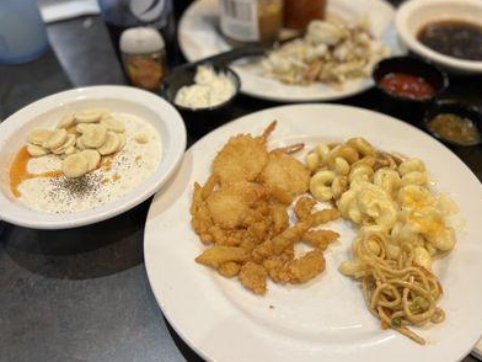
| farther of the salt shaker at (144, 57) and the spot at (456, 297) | the salt shaker at (144, 57) |
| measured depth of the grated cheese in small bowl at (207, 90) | 0.583 m |
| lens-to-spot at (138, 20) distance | 0.615 m |
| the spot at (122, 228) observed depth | 0.505 m |
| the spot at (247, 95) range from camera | 0.611 m |
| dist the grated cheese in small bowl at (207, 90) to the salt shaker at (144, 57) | 0.069 m |
